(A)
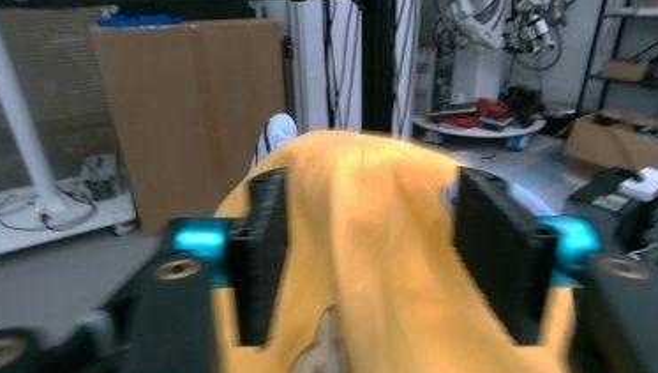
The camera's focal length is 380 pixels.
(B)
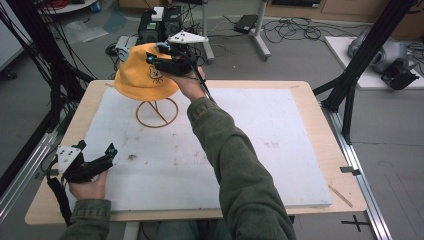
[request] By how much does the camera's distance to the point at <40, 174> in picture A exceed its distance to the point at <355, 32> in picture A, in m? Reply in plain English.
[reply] Roughly 0.63 m.
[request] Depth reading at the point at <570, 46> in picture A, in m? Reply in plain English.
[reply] Roughly 2.64 m.
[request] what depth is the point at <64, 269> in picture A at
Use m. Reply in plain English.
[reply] About 1.73 m from the camera.
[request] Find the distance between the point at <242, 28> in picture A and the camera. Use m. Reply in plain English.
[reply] Estimated at 1.67 m.
